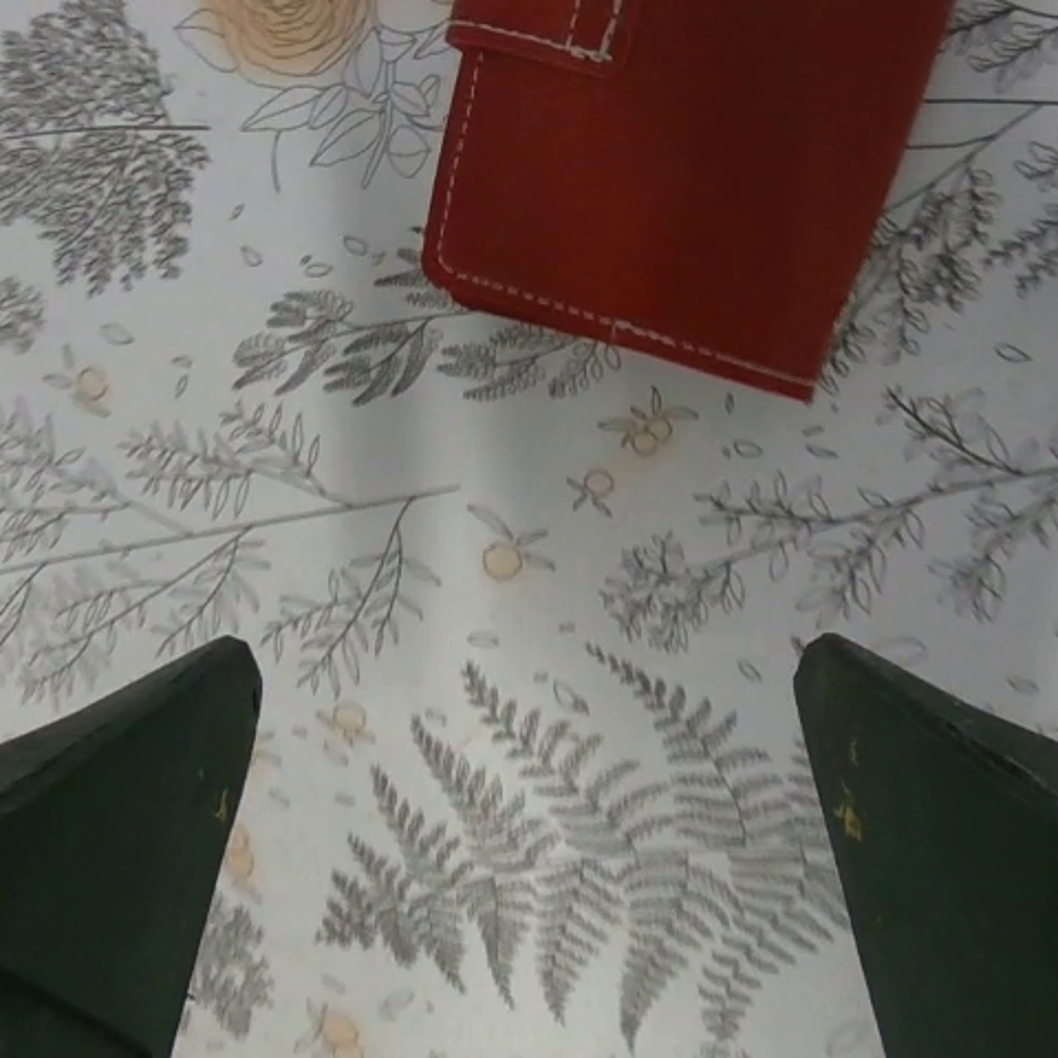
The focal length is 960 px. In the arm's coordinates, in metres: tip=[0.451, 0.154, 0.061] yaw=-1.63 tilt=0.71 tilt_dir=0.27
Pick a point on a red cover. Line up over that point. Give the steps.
Red cover: pixel (675, 133)
Going straight down, the gripper lands at: (600, 572)
Error right in the picture ≈ 0.017 m
Error up in the picture ≈ 0.082 m
Picture right, in the arm's axes = (cos(yaw), sin(yaw)) = (cos(-1.63), sin(-1.63)) = (-0.059, -0.998)
Picture up, in the arm's axes = (-sin(yaw), cos(yaw)) = (0.998, -0.059)
Move = error right × picture right + error up × picture up = 0.017 × (-0.059, -0.998) + 0.082 × (0.998, -0.059) = (0.081, -0.022) m
Target = tip + move = (0.451, 0.154) + (0.081, -0.022) = (0.532, 0.132) m
Distance to move = √(0.081² + (-0.022)²) = 0.084 m
Lined up before the move (within 0.02 m)? 0.084 ≥ 0.02, so no
